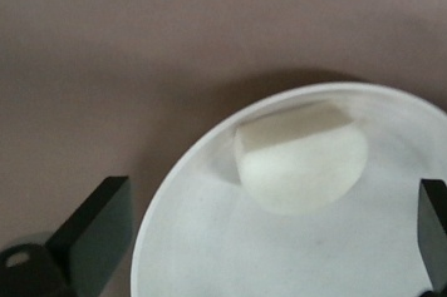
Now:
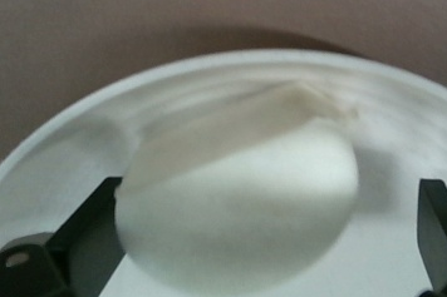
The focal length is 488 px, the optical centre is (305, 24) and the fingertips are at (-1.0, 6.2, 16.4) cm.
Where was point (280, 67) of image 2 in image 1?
[317, 93]
